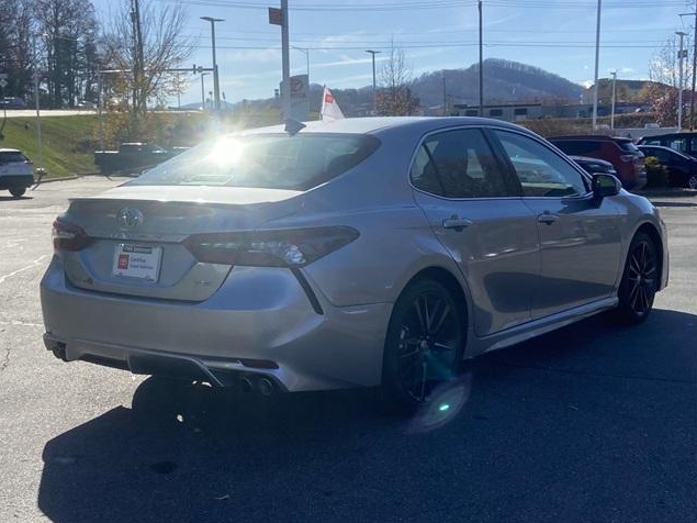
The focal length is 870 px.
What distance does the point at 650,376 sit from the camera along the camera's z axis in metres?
5.58

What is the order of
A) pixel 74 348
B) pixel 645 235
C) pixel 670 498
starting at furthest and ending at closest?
pixel 645 235
pixel 74 348
pixel 670 498

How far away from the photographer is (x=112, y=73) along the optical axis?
4857 centimetres

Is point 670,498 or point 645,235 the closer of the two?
point 670,498

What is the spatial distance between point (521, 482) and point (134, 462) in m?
1.84

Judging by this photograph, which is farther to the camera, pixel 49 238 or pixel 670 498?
pixel 49 238

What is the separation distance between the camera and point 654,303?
7.91 metres

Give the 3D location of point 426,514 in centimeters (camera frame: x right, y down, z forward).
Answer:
(32, 105, 359)

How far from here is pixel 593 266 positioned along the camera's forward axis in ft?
20.5

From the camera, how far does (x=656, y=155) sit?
27.2 metres

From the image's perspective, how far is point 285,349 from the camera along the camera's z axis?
13.1ft

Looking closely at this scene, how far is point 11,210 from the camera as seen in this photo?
70.2 ft

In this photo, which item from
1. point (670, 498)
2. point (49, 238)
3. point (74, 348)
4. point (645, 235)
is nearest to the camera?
point (670, 498)

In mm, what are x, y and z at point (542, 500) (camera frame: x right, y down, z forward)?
(833, 1023, 3718)

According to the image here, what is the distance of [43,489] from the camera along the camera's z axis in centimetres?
388

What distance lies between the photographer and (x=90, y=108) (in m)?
77.8

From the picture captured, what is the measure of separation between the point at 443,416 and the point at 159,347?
1.61 meters

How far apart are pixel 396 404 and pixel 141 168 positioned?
39535mm

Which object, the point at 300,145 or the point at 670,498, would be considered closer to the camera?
the point at 670,498

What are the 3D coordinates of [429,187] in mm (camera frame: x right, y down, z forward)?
(465, -424, 4968)

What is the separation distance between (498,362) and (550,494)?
2240 mm

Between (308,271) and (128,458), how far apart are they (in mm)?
1286

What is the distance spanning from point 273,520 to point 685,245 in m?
10.1
